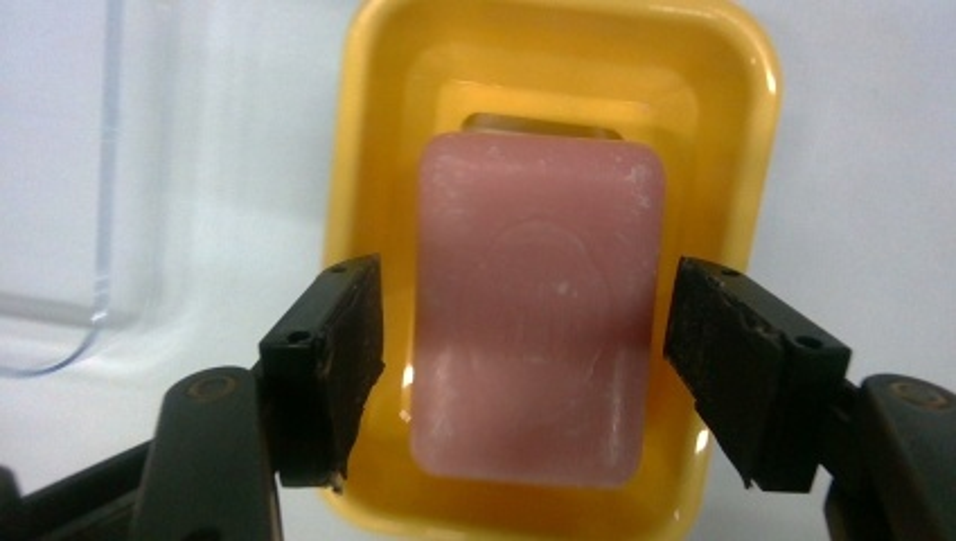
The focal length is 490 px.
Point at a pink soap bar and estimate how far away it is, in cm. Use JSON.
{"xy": [542, 206], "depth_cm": 9.9}
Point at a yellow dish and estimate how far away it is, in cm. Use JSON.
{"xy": [652, 71], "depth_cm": 11.5}
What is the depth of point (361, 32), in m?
0.101
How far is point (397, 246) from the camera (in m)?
0.119
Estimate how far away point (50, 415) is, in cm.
15.4
